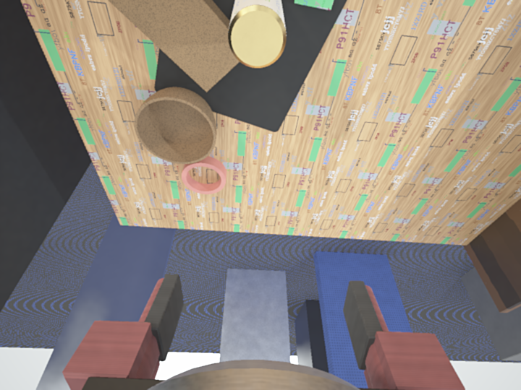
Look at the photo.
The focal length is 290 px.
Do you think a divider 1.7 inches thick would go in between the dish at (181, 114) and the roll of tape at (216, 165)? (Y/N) N
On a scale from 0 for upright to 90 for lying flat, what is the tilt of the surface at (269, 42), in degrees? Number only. 90
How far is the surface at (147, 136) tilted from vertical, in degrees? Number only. 8
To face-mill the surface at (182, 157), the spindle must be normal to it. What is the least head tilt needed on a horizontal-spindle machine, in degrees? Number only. 5
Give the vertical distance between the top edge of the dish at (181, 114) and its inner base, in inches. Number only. 1.8
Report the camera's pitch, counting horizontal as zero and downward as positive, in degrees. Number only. 42
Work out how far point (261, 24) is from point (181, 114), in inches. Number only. 10.3
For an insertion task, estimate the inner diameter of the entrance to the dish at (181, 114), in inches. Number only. 5.1
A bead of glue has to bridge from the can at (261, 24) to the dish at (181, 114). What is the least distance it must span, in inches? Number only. 5.0
